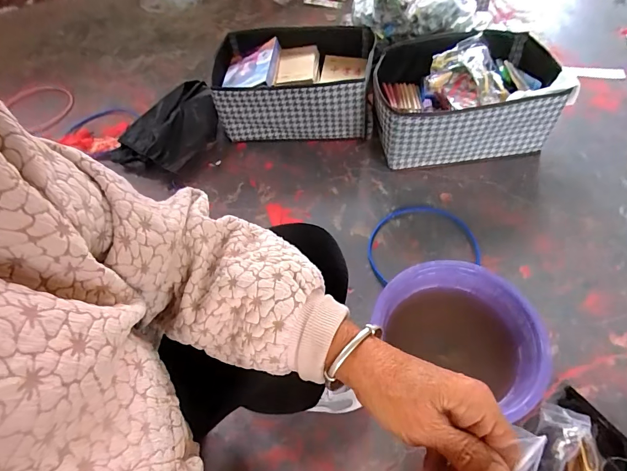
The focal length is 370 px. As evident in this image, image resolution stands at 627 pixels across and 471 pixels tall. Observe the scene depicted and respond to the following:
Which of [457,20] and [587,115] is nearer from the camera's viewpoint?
[587,115]

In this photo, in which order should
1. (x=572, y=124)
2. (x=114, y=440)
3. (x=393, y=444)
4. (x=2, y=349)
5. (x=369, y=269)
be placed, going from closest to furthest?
(x=2, y=349) < (x=114, y=440) < (x=393, y=444) < (x=369, y=269) < (x=572, y=124)

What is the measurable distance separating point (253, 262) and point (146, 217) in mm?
82

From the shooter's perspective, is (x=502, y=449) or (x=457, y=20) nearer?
(x=502, y=449)

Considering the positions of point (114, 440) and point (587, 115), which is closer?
point (114, 440)

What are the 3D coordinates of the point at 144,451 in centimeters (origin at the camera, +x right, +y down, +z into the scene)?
(-9.6, 12.2, 20.3)

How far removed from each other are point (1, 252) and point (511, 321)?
748mm

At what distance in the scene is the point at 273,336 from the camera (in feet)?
0.85

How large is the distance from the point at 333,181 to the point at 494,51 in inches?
25.41

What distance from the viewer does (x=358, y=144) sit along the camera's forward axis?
42.67 inches

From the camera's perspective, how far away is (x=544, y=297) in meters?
0.81

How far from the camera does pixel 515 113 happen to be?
924mm

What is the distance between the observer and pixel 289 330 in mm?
260

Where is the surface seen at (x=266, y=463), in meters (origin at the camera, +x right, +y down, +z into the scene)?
(-0.084, 0.403, 0.638)

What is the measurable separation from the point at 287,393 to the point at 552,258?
0.69 m

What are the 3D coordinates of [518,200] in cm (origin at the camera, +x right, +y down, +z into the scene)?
(52.7, -8.8, 96.5)

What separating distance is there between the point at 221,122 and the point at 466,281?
772mm

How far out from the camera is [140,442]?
0.670ft

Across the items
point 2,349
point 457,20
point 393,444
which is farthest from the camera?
point 457,20

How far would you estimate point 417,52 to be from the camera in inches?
42.48

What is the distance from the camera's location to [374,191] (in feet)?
3.24

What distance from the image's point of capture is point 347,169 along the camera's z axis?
1019 mm

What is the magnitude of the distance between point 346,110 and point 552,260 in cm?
63.3
